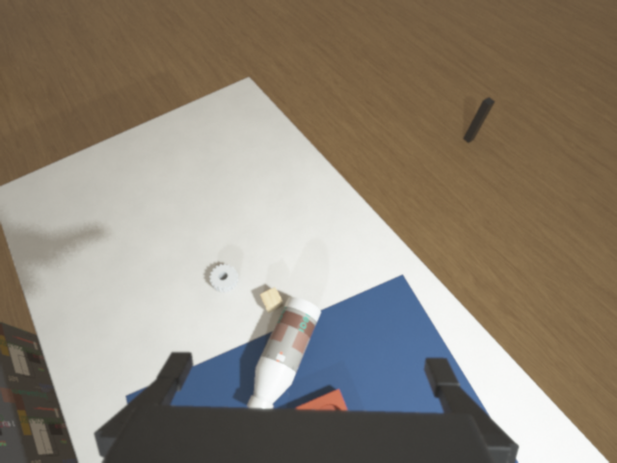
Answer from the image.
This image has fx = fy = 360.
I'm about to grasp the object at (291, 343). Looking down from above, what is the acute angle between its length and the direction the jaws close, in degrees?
69
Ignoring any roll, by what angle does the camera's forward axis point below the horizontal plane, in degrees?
61
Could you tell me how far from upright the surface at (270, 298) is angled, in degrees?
90
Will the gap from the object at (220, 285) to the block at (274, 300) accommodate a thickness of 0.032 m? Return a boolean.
True
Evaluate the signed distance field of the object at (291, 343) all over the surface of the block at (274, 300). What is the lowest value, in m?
0.007
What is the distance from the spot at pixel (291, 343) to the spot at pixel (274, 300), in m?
0.075
